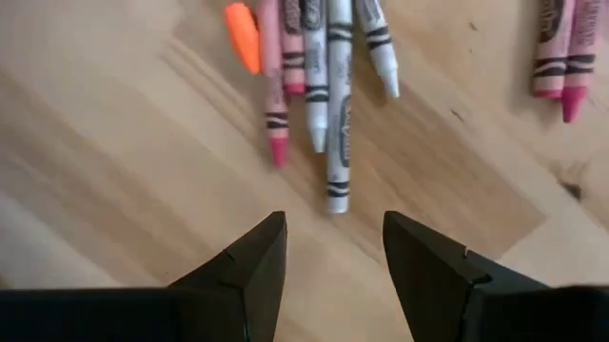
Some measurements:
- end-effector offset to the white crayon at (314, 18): Left 0.009 metres; up 0.069 metres; forward 0.034 metres
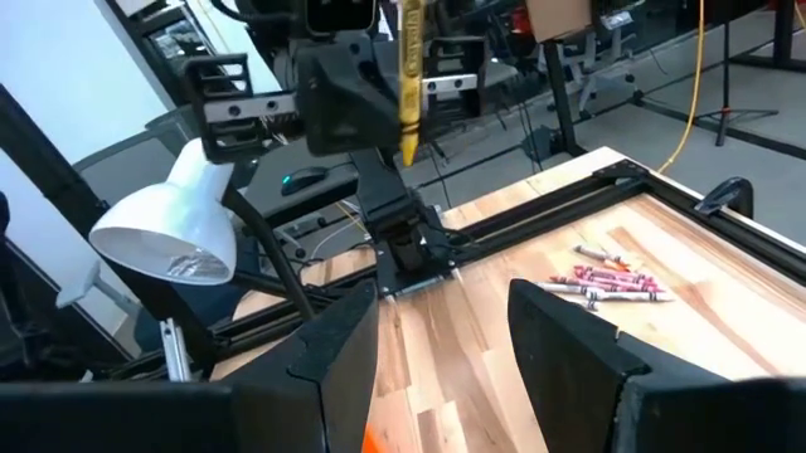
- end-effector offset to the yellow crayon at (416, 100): Left 0.008 metres; up 0.045 metres; forward 0.086 metres
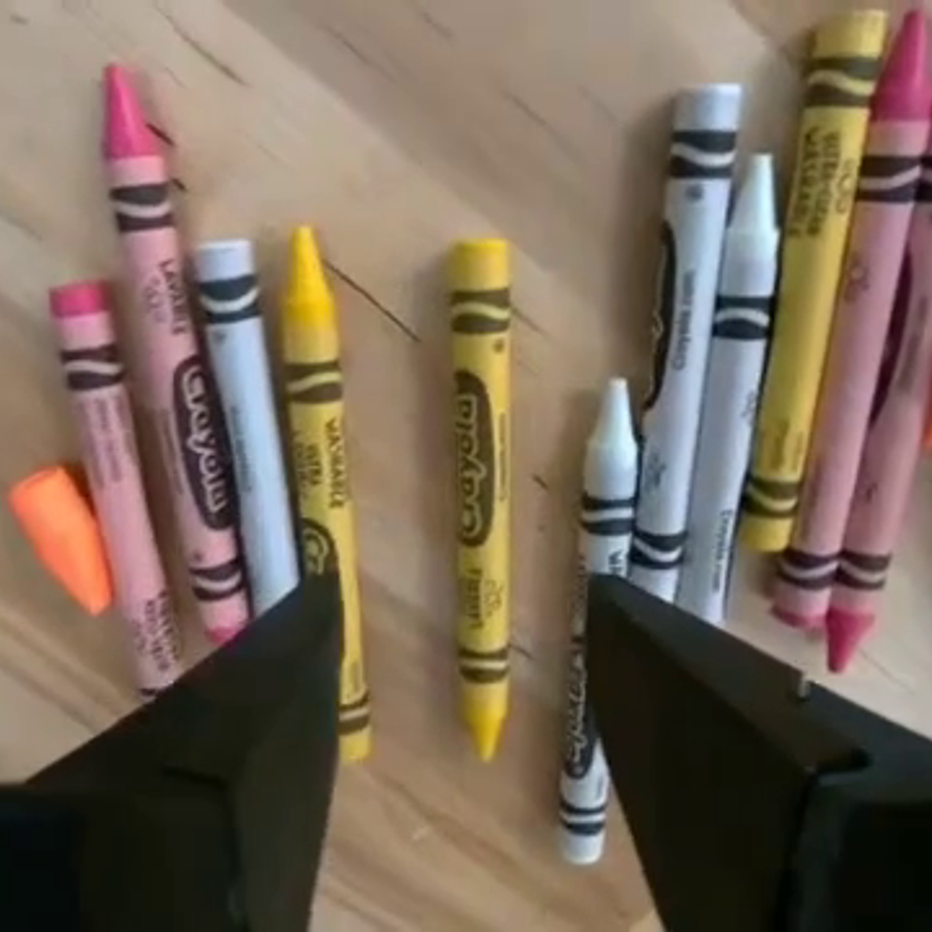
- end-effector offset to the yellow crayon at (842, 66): Right 0.051 metres; up 0.067 metres; forward 0.031 metres
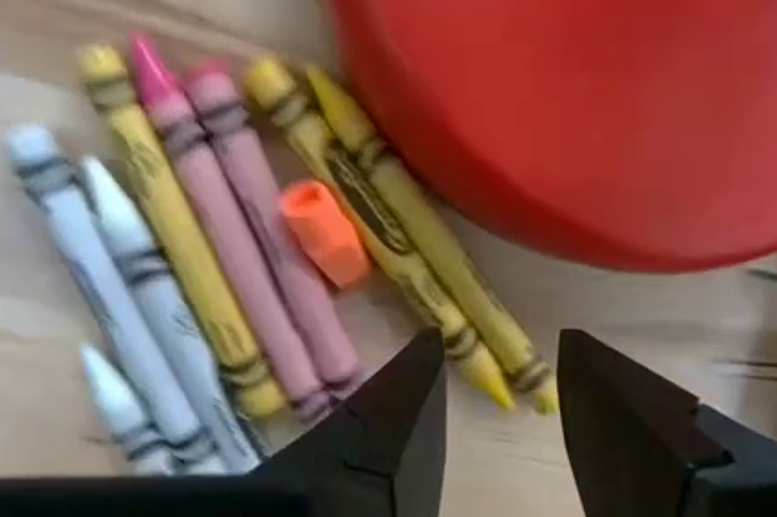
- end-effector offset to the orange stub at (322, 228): Left 0.037 metres; up 0.019 metres; forward 0.017 metres
